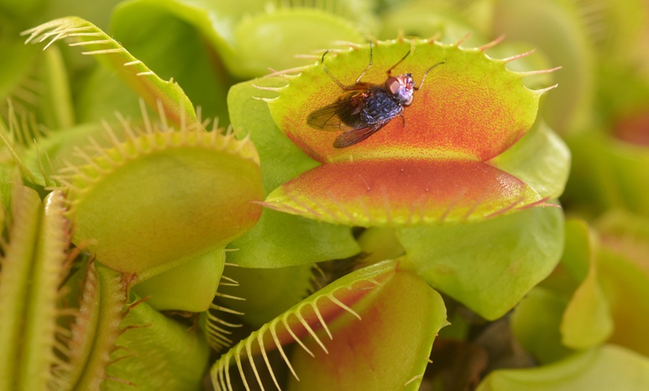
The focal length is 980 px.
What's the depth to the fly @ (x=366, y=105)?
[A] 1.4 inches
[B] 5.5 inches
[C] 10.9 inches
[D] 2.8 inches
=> D
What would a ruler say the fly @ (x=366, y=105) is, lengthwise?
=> 0.4 inches.
